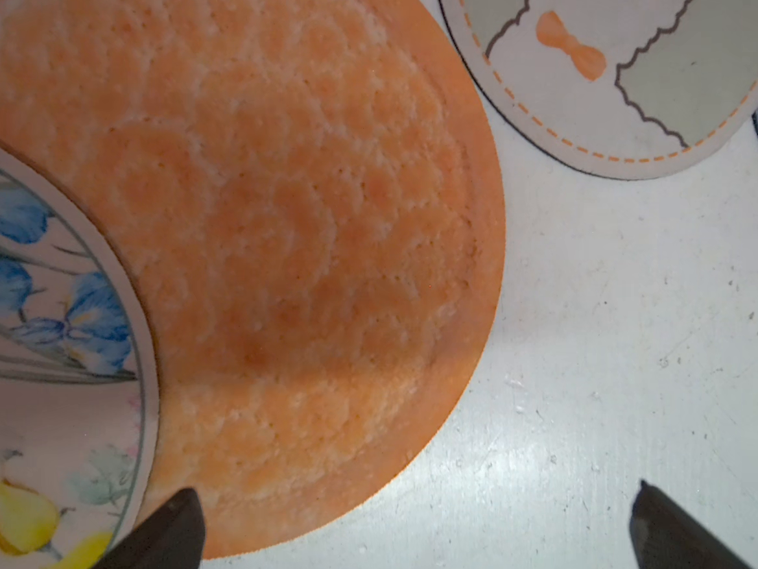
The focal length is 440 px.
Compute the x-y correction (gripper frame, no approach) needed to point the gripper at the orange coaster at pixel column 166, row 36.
Left: 8.3 centimeters and up: 8.8 centimeters.

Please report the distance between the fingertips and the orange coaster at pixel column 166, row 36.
Roughly 15.9 centimeters.

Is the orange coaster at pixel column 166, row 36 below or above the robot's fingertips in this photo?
Above.

